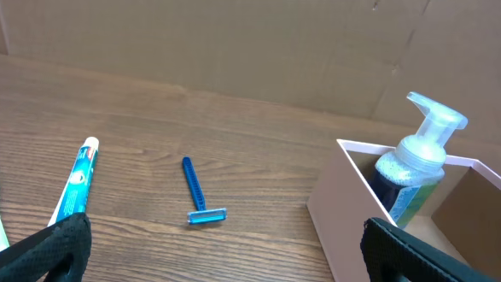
Would the bottle @ (409, 175) be right of centre in a horizontally flipped copy of this image?
Options: no | yes

no

If I tell a helper to swap the blue handle with the bottle @ (409, 175), in which direction would they carry the blue handle across the image, right or left?
Options: left | right

right

If the blue handle were slid left in the camera's view with the gripper held still, would the two get closer?
Options: no | yes

no

